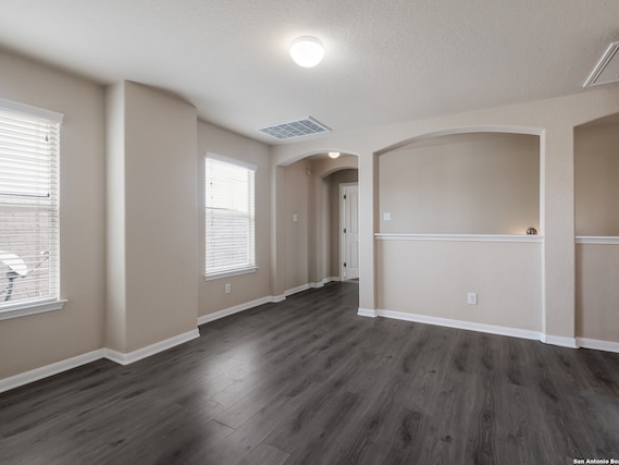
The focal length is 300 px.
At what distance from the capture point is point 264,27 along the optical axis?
6.62 ft

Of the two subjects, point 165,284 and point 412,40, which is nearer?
point 412,40

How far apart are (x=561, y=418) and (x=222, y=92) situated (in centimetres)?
375

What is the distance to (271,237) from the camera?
501 centimetres

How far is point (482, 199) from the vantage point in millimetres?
4741

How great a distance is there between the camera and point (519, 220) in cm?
450

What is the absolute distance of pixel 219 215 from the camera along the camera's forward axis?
4.18m

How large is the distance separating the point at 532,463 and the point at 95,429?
8.13ft

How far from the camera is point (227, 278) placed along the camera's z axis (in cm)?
425

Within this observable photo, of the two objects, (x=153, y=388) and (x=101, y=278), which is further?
(x=101, y=278)

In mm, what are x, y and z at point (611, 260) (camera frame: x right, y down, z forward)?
(3028, 284, 2902)

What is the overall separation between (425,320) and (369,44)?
3.20m

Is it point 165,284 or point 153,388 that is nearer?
point 153,388

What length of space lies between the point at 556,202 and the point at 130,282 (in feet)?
14.1

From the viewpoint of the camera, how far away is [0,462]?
162 cm

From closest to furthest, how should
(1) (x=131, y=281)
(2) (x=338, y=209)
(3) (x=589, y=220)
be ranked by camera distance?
1. (1) (x=131, y=281)
2. (3) (x=589, y=220)
3. (2) (x=338, y=209)

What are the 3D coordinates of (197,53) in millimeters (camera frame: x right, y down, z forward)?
(-861, -1376, 2342)

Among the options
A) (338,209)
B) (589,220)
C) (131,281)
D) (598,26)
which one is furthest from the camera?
(338,209)

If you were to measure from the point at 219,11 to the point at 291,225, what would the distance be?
3.88 metres

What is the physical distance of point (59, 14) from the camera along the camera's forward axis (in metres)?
1.93

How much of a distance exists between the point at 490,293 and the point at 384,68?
109 inches

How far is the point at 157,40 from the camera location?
2179 millimetres

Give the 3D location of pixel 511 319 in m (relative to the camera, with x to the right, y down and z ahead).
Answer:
(2.31, 0.99, 3.34)
